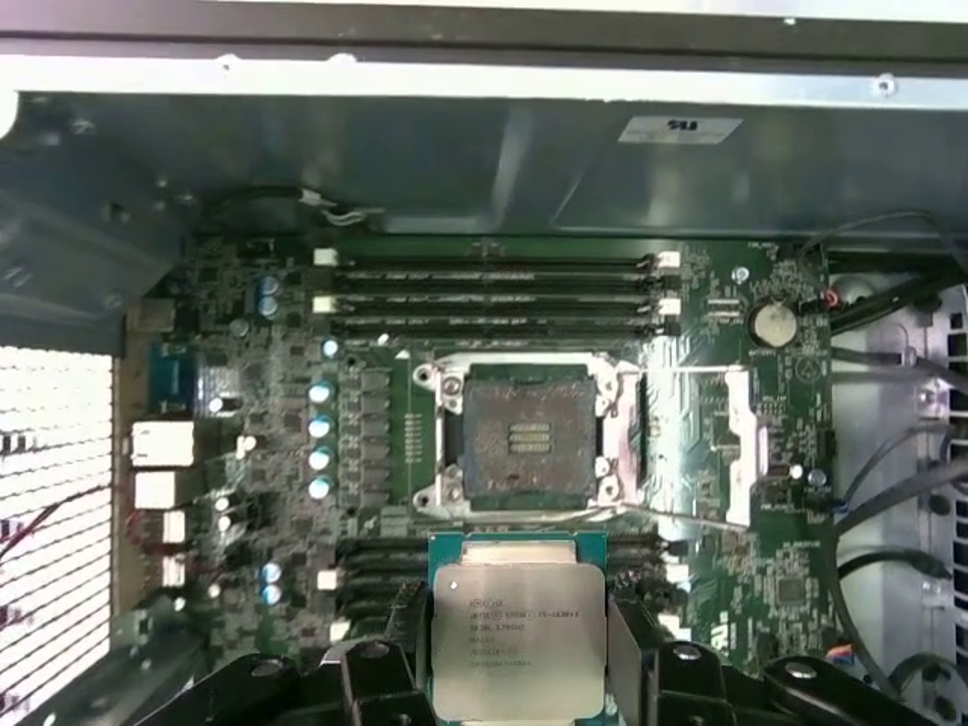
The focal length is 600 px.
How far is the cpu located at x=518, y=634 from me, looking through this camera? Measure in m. Somewhere near 0.148 meters.
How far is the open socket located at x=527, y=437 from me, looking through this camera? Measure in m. Somewhere near 0.270 meters.
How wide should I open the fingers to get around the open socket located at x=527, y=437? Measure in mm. My estimate is 89 millimeters.
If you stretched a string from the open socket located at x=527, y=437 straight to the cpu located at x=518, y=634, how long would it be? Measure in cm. Somewhere around 12.8 centimeters.
